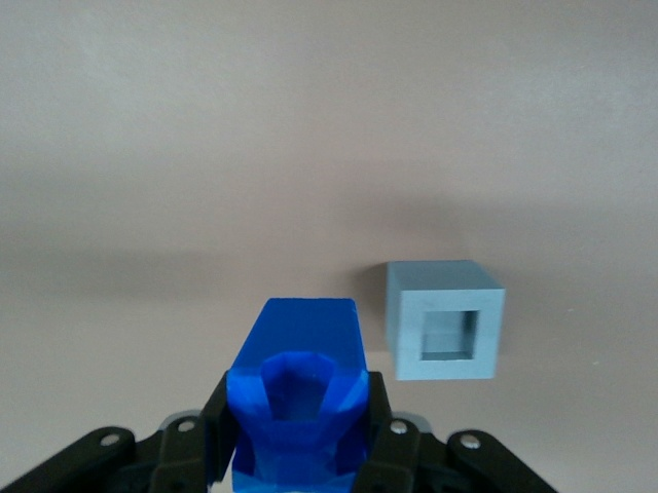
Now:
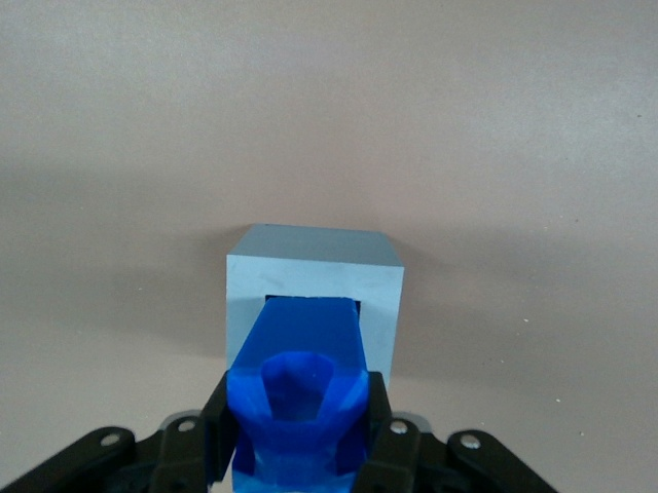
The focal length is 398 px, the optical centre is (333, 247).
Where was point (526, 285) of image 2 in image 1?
[569, 286]
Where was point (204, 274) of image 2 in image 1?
[354, 297]
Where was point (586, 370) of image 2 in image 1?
[614, 340]
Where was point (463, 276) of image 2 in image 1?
[526, 284]
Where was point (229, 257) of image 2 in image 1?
[403, 291]
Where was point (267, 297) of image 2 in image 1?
[424, 312]
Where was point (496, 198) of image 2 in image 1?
[546, 232]
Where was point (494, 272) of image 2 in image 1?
[547, 280]
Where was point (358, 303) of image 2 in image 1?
[477, 311]
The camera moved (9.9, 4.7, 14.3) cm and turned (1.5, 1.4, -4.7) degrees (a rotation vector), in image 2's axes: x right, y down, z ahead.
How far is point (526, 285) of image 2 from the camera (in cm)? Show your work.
Match in image 1: (569, 286)
Lens distortion: small
Corrected for the turn = (569, 286) rotated by (-1.5, -1.4, 4.7) degrees = (553, 315)
Disparity in y = 315 - 285 = 30 px
Pixels from centre = 315 - 247 = 68 px
Depth = (focal length * move down - pixels from centre * move ahead) / disparity = (398 * 4.7 - 68 * 14.3) / 30 = (1870.6 - 972.4) / 30 = 898.2 / 30 = 29.9 cm
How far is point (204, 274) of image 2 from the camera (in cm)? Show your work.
Match in image 1: (354, 297)
Lens distortion: small
Corrected for the turn = (354, 297) rotated by (-1.5, -1.4, 4.7) degrees = (340, 309)
Disparity in x = 340 - 204 = 136 px
Pixels from centre = 340 - 333 = 7 px
Depth = (focal length * move right - pixels from centre * move ahead) / disparity = (398 * 9.9 - 7 * 14.3) / 136 = (3940.2 - 100.1) / 136 = 3840.1 / 136 = 28.2 cm
